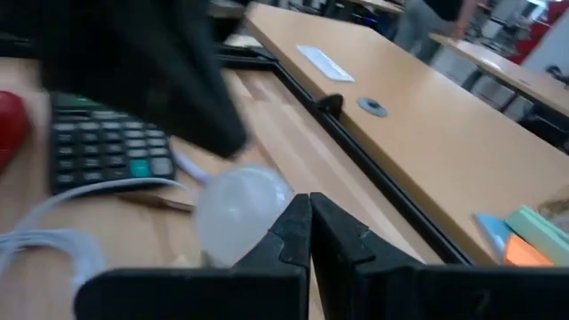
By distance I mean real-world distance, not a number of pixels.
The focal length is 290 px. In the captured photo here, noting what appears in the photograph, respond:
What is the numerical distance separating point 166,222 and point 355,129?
398 millimetres

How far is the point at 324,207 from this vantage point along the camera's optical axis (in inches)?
3.51

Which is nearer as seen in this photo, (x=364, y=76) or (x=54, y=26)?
(x=54, y=26)

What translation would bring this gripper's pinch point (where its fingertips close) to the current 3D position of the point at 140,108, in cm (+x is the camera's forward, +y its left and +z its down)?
(0.5, 6.7, -3.9)

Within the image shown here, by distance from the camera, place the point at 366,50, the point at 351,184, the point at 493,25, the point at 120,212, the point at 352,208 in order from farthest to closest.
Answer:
1. the point at 493,25
2. the point at 366,50
3. the point at 351,184
4. the point at 352,208
5. the point at 120,212

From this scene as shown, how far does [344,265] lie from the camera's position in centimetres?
6.5

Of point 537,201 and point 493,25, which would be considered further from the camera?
point 493,25

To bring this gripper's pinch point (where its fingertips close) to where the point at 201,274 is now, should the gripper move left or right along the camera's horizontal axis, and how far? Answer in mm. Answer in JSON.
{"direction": "left", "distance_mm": 21}

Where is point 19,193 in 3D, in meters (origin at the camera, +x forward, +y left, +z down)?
(0.265, 0.245, 0.031)

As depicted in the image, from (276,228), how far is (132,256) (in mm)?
233

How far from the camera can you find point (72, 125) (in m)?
0.311

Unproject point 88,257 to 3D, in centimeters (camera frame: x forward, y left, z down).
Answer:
(24.2, 16.5, 8.2)

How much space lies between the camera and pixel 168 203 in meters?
0.301

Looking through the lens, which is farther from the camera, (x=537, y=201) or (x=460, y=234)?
(x=537, y=201)

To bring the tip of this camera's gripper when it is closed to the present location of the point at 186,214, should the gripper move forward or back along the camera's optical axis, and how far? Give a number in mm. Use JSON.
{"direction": "forward", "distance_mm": 194}

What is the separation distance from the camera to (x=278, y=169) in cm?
40.4

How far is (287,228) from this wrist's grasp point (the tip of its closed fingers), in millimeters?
36

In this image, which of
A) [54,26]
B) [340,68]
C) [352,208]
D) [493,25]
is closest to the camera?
[54,26]

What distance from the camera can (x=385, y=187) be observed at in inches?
17.08

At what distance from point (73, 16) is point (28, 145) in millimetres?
296

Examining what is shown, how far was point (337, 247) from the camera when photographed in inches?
2.75

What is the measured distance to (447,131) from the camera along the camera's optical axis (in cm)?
69.5

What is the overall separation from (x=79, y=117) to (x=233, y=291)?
36.7 centimetres

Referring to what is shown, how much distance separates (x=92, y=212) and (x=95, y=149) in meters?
0.070

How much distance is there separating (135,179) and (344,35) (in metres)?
0.997

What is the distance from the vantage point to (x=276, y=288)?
0.035 m

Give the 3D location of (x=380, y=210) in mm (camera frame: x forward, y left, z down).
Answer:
(406, -136, 70)
